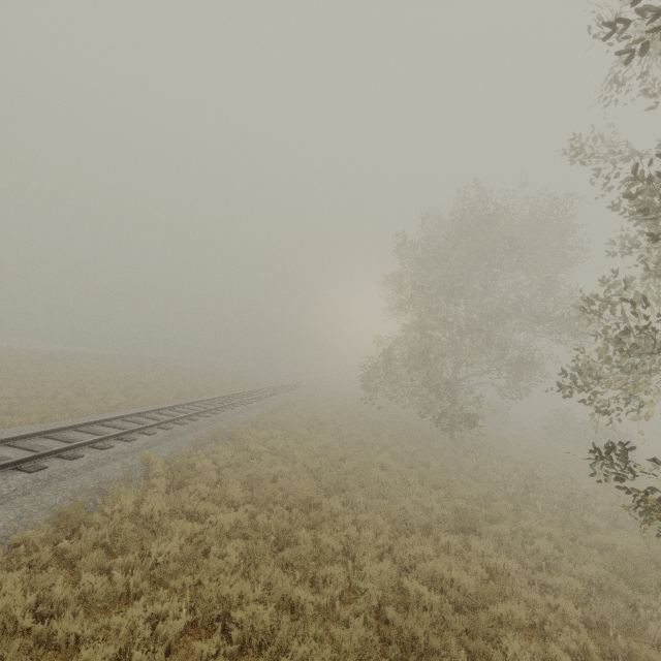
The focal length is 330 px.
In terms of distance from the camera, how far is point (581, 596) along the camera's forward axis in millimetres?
7156

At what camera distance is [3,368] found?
70.0 ft

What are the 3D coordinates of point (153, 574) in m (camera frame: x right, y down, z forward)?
(-3.23, 4.45, 6.02)

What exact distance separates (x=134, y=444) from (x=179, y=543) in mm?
5773

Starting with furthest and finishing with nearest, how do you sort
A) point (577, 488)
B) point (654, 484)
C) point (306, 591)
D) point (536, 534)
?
point (654, 484)
point (577, 488)
point (536, 534)
point (306, 591)

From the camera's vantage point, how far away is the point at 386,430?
21.8 m

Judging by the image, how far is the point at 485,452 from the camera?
65.9 feet

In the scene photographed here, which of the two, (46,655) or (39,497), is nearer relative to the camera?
(46,655)

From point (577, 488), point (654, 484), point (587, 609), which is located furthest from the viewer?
point (654, 484)

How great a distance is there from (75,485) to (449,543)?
9131 millimetres

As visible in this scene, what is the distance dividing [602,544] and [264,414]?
16001mm

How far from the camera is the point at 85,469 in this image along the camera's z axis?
28.1 feet

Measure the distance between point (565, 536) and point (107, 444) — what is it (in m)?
14.3

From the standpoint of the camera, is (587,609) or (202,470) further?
(202,470)

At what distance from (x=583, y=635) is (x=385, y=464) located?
29.9 ft

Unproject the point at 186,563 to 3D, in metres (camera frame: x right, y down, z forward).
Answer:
(-2.69, 4.35, 6.17)

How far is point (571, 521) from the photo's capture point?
1086 cm

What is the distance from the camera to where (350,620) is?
17.8 feet

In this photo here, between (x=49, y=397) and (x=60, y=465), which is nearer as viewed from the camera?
(x=60, y=465)

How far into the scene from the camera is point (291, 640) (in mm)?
4656

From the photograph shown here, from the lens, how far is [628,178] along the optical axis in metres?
4.93
